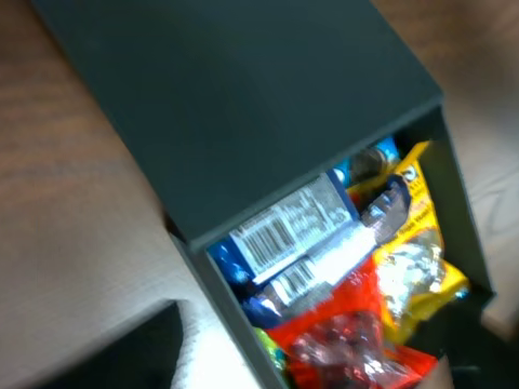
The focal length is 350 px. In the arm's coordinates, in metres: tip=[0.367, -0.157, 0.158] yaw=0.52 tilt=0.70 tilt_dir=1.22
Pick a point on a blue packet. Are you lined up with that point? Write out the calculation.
Blue packet: pixel (268, 242)
Going straight down, the gripper lands at: (209, 259)
Gap right in the image ≈ 0.039 m
Gap up in the image ≈ 0.003 m
Image right, in the arm's axes = (cos(yaw), sin(yaw)) = (cos(0.52), sin(0.52)) = (0.868, 0.497)
Image up, in the arm's axes = (-sin(yaw), cos(yaw)) = (-0.497, 0.868)
Move = gap right · image right + gap up · image up = 0.039 · (0.868, 0.497) + 0.003 · (-0.497, 0.868) = (0.032, 0.022) m
New position = tip + move = (0.367, -0.157) + (0.032, 0.022) = (0.399, -0.135) m
Distance to move = √(0.032² + 0.022²) = 0.039 m
Lined up (within 0.02 m)? 0.039 ≥ 0.02, so no
